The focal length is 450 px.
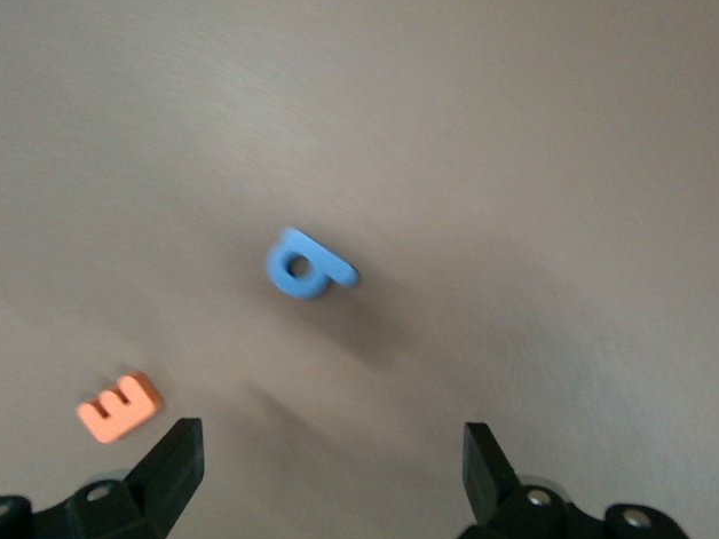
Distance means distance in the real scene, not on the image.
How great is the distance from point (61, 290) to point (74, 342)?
2.4 cm

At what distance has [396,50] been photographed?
7.13 inches

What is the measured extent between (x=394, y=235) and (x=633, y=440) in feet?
0.467

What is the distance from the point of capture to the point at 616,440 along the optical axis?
0.646ft

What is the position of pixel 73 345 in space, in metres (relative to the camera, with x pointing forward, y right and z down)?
(0.199, -0.129, 0.034)

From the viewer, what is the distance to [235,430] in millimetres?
201

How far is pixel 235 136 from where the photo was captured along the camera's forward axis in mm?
187

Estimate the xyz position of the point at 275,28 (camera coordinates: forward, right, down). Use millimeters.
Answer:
(181, -34, -99)

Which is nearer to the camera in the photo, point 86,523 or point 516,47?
point 86,523

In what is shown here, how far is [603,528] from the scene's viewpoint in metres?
0.099

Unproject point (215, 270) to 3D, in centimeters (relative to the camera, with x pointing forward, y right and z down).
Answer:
(19.3, -6.3, 0.1)

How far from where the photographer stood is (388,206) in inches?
7.42

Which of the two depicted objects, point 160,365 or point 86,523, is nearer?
point 86,523

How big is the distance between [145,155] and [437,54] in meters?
0.129

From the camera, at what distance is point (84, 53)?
7.26 inches

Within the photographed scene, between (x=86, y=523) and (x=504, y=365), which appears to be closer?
(x=86, y=523)

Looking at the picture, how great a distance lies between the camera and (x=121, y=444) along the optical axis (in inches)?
8.02

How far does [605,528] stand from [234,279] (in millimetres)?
155

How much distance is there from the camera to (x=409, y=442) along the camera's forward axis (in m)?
0.200

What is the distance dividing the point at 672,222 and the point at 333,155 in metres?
0.146

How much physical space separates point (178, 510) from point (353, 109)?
0.516 ft
